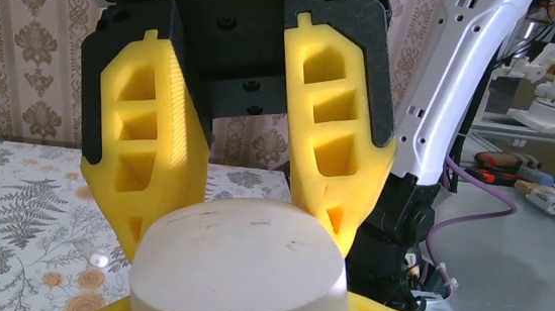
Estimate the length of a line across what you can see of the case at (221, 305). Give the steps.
Actual size ≈ 3.6 cm
Opposite edges: (131, 305), (347, 305)
Size in pixels = 347 - 131 = 216 px
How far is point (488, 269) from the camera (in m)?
0.546
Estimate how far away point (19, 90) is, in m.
0.684
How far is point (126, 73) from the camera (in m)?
0.108
